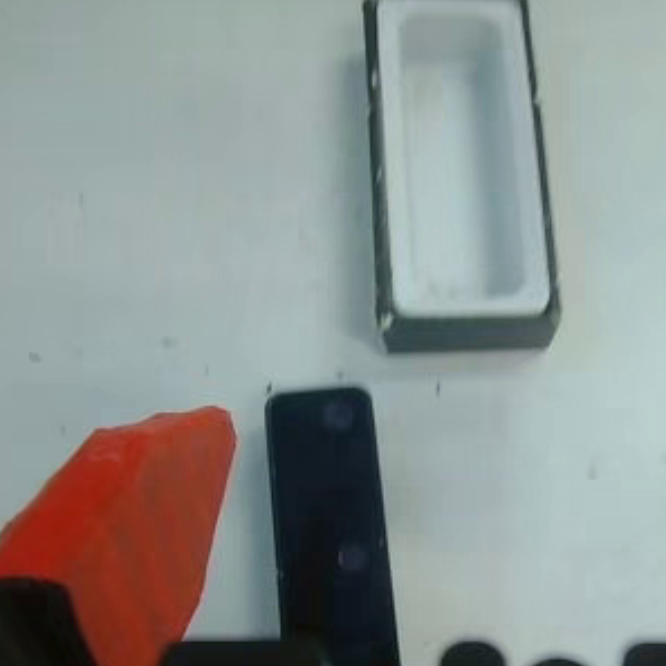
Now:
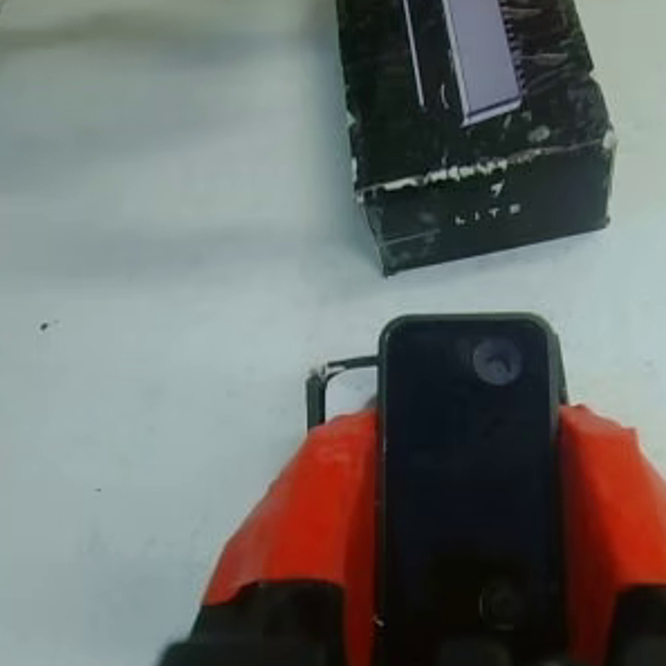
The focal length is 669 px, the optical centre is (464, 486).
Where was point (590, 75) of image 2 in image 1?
out of view
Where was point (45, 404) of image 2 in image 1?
[142, 10]
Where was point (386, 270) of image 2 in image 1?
out of view
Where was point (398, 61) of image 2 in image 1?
out of view
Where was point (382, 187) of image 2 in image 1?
out of view
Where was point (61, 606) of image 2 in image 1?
[169, 147]
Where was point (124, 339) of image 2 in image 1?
out of view
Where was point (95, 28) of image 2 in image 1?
out of view
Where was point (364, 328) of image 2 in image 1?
out of view
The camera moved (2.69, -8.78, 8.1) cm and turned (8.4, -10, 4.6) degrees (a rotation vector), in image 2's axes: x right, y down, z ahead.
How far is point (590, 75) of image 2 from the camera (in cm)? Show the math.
Same point in image 1: out of view, so can't triangulate
Depth ≈ 13.7 cm
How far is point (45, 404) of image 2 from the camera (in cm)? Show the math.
Same point in image 1: (142, 10)
Lens distortion: small
Corrected for the turn = (142, 10) rotated by (-8.4, 10, -4.6) degrees = (268, 187)
Parallax in x = 268 − 45 = 223 px
Pixels from centre = 268 − 464 = -196 px
Depth = (focal length × move right − pixels from centre × move ahead) / parallax = (669 × 2.69 − (-196) × 8.1) / 223 = (1799.61 − (-1587.6)) / 223 = 3387.21 / 223 = 15.2 cm
